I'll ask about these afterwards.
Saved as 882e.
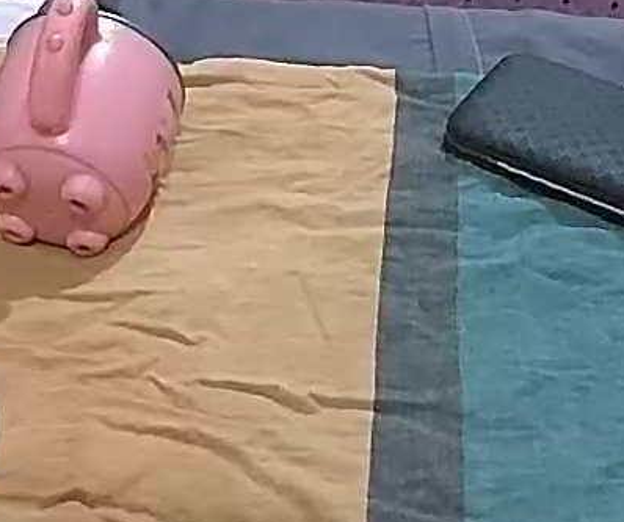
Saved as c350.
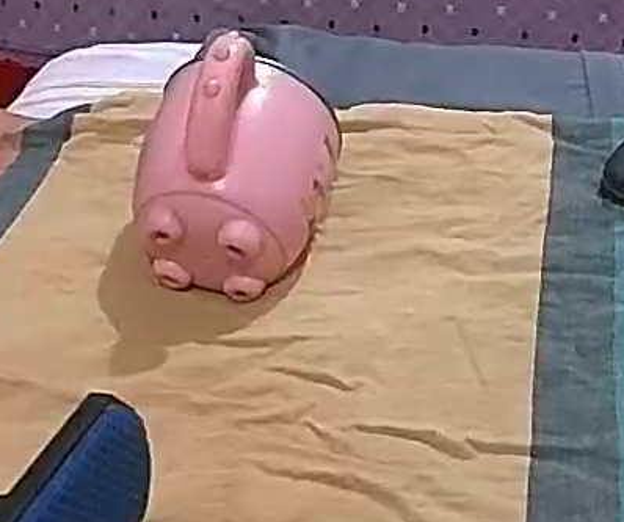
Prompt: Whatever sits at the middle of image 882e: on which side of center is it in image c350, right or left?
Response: right

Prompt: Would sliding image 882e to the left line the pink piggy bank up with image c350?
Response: no

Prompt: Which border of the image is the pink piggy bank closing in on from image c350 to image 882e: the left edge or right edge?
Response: left edge

